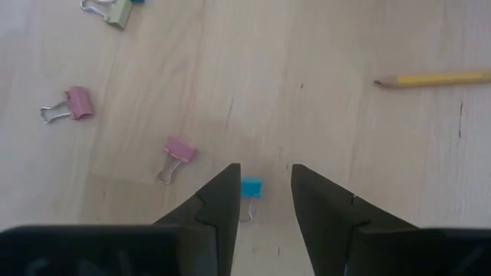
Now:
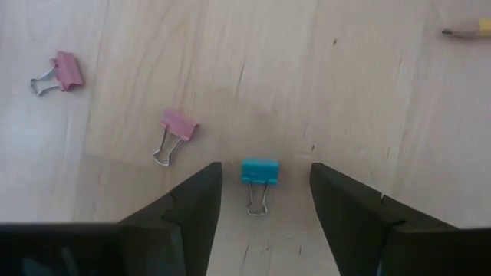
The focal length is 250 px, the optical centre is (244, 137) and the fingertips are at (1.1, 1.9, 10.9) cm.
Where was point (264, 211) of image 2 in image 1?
[250, 219]
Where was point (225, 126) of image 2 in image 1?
[218, 150]
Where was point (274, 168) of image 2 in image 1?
[256, 184]
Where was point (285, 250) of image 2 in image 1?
[266, 251]
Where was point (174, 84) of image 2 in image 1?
[175, 116]
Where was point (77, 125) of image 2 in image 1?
[84, 149]
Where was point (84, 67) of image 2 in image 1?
[93, 99]
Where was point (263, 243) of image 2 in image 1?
[249, 246]
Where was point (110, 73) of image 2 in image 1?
[117, 106]
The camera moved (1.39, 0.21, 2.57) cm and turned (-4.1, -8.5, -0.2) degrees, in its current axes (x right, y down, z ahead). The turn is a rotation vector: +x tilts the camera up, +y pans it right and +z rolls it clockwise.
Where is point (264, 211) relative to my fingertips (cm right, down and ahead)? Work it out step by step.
In image 1: (250, 219)
Lens distortion: small
With the camera's turn undone = (250, 219) rotated by (4.1, 8.5, 0.2) degrees = (287, 201)
Disparity in x = 287 - 264 = 23 px
Pixels from centre = 287 - 244 = 43 px
Depth = (focal length * move right - pixels from centre * move ahead) / disparity = (250 * 1.39 - 43 * 2.57) / 23 = (347.5 - 110.51) / 23 = 236.99 / 23 = 10.3 cm
Right of the camera = (x - centre x) * depth / focal length = (264 - 244) * 10.3 / 250 = 0.8 cm
Down from the camera = (y - centre y) * depth / focal length = (211 - 137) * 10.3 / 250 = 3.0 cm
From the fingertips = (right, down, depth) - fingertips = (0.8, 3.0, 10.3) - (1.1, 1.9, 10.9) = (-0.3, 1.1, -0.6) cm
Is that point where the fingertips would close? yes
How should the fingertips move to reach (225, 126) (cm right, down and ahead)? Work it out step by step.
In image 1: (218, 150)
Lens distortion: small
With the camera's turn undone = (218, 150) rotated by (4.1, 8.5, 0.2) degrees = (255, 132)
Disparity in x = 255 - 225 = 30 px
Pixels from centre = 255 - 244 = 11 px
Depth = (focal length * move right - pixels from centre * move ahead) / disparity = (250 * 1.39 - 11 * 2.57) / 30 = (347.5 - 28.27) / 30 = 319.23 / 30 = 10.6 cm
Right of the camera = (x - centre x) * depth / focal length = (225 - 244) * 10.6 / 250 = -0.8 cm
Down from the camera = (y - centre y) * depth / focal length = (126 - 137) * 10.6 / 250 = -0.5 cm
From the fingertips = (right, down, depth) - fingertips = (-0.8, -0.5, 10.6) - (1.1, 1.9, 10.9) = (-1.9, -2.4, -0.3) cm
Is that point where the fingertips would close? no
